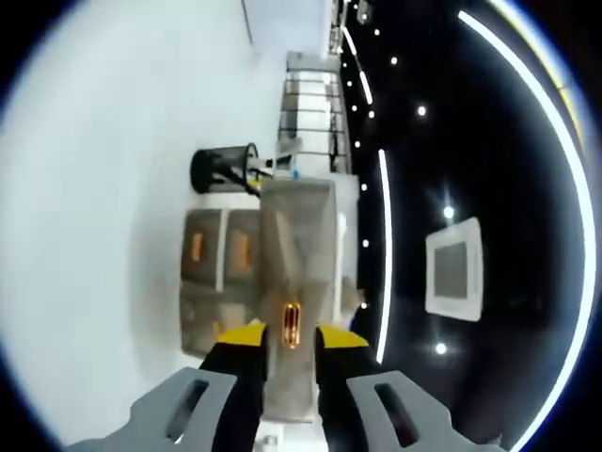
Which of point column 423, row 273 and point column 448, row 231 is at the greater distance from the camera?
Point column 423, row 273
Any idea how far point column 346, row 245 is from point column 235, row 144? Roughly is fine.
4.8 metres
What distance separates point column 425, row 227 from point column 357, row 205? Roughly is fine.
2.7 metres
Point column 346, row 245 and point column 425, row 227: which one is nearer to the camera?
Point column 425, row 227
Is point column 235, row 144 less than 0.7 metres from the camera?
Yep
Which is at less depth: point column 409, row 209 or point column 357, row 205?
Point column 409, row 209
